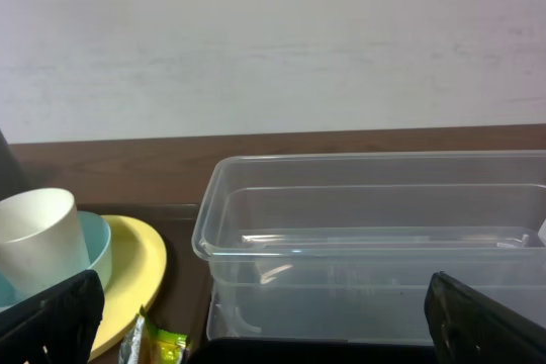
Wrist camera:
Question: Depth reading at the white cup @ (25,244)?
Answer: 241 millimeters

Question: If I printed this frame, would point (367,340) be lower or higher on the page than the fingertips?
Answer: lower

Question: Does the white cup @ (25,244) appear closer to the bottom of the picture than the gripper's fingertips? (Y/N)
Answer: N

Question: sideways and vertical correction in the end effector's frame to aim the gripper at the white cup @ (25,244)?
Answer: 175 millimeters left, then 72 millimeters down

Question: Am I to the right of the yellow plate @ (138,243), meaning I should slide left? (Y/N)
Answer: Y

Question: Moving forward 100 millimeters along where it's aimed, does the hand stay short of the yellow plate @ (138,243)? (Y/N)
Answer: Y

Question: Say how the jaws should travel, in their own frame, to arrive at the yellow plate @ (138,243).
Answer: 131 millimeters left, then 134 millimeters down, then 217 millimeters forward

